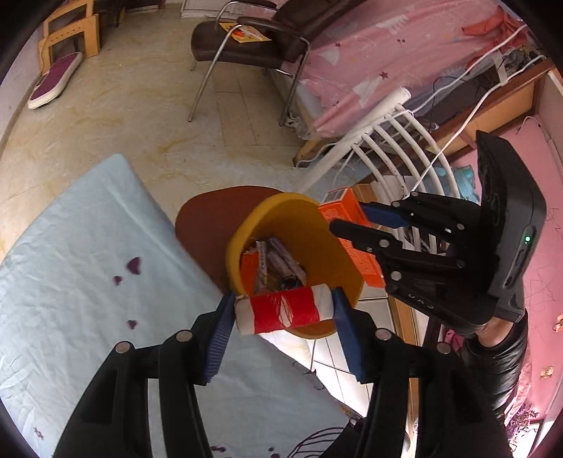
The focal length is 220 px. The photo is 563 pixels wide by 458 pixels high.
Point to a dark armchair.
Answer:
(253,46)

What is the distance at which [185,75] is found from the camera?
1.018 m

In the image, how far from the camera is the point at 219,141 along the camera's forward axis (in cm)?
101.1

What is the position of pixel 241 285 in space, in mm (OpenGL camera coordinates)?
(-55, -58, -275)

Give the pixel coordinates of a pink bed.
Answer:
(380, 60)

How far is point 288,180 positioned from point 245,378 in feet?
3.495

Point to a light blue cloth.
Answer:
(70, 264)

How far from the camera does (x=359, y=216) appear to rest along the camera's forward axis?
173 millimetres

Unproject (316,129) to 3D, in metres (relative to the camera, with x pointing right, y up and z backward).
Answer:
(0.149, 0.498, -0.872)

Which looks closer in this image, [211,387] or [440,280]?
[440,280]

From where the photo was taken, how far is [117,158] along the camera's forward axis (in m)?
0.141

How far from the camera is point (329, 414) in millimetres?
169

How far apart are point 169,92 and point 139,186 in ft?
4.232

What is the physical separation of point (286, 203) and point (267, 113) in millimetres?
1118

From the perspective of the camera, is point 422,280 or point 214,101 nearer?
point 422,280

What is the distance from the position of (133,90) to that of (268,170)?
1.038 metres

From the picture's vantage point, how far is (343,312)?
9.4cm

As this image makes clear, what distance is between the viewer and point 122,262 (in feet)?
0.437

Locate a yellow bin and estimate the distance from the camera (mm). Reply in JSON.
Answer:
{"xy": [299, 226], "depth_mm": 442}

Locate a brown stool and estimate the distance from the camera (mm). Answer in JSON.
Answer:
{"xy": [208, 218], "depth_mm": 484}

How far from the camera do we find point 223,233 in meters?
0.489

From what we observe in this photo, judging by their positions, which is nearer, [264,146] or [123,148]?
[123,148]

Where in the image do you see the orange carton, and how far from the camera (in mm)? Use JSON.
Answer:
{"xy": [345, 208], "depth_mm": 167}
